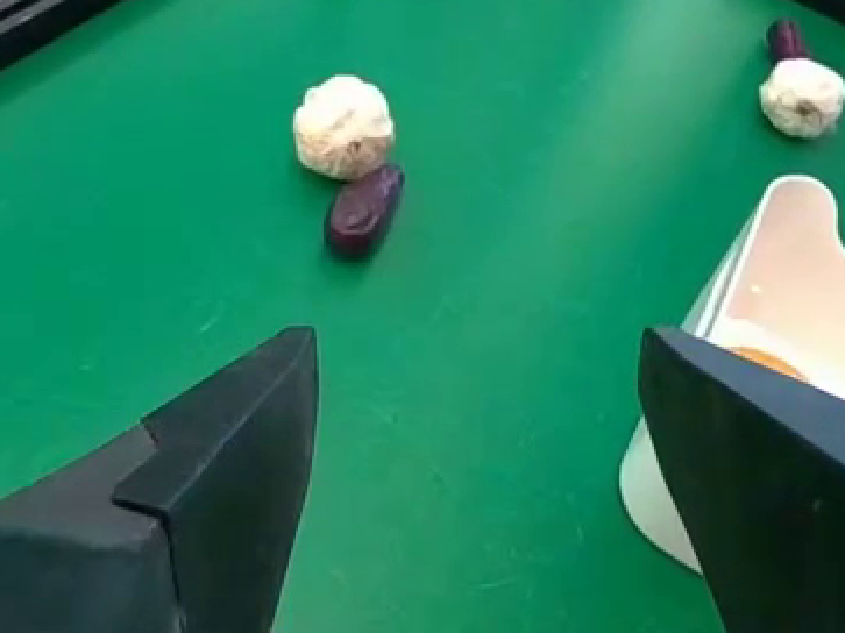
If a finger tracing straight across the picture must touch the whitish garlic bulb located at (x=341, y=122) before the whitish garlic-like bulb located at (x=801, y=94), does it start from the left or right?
Left
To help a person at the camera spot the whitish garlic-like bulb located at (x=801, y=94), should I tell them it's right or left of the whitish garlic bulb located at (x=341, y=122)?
Right
